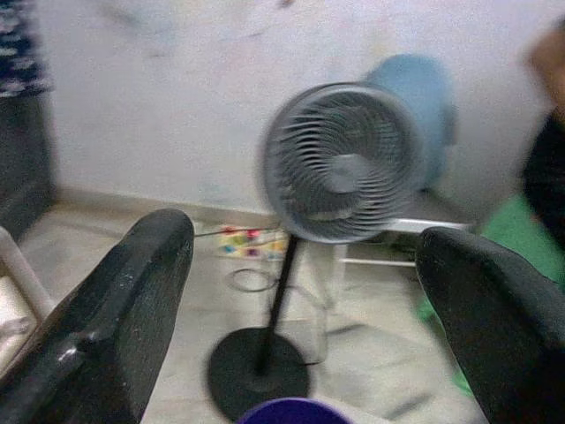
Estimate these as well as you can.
- depth at the spot at pixel (x=376, y=159) (mm): 570
- depth reading for the spot at pixel (x=294, y=114) (mm): 519
- depth of the spot at pixel (x=312, y=129) (mm): 533
